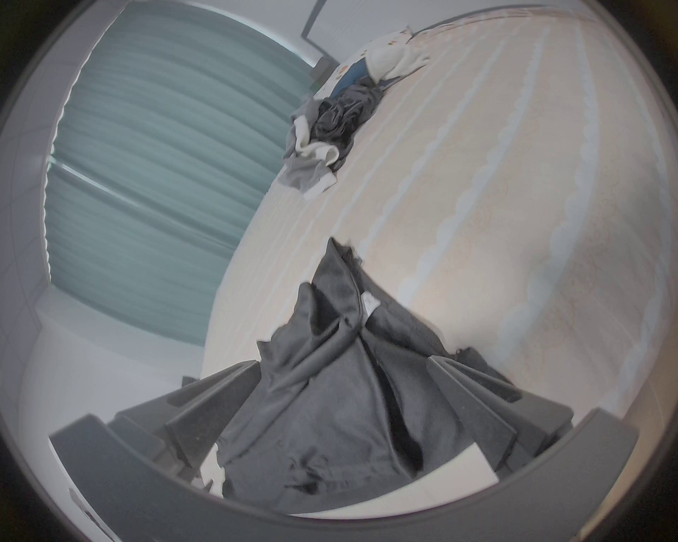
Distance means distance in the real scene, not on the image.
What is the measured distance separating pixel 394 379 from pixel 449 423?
44 mm

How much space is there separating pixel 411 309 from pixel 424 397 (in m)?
0.062

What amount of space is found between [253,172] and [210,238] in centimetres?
71.3

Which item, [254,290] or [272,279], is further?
[254,290]

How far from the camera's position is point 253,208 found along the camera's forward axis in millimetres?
1480

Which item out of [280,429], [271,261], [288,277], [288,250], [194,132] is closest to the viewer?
[280,429]

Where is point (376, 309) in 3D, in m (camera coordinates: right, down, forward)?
(0.032, 0.032, 0.149)

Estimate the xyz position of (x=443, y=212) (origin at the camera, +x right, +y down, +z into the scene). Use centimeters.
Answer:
(8.7, -4.9, 13.5)

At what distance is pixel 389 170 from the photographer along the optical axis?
209 mm

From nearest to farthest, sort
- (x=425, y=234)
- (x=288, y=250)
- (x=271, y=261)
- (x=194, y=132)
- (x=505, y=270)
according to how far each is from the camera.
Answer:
(x=505, y=270), (x=425, y=234), (x=288, y=250), (x=271, y=261), (x=194, y=132)

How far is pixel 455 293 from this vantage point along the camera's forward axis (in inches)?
4.29

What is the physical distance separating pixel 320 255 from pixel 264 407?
0.234 metres

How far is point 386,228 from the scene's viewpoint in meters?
0.180

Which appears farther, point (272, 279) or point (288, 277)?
point (272, 279)

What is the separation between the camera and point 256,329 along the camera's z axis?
35.3cm

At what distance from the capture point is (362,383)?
124 millimetres

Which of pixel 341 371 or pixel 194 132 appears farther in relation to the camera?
pixel 194 132

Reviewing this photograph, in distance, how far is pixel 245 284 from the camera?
1.887ft

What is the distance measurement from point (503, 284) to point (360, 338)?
110mm

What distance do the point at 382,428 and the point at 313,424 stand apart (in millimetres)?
79

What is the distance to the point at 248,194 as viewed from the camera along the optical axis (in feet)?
4.587

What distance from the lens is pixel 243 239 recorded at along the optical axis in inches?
44.47

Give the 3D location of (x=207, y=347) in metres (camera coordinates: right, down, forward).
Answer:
(-0.790, 0.458, 0.916)
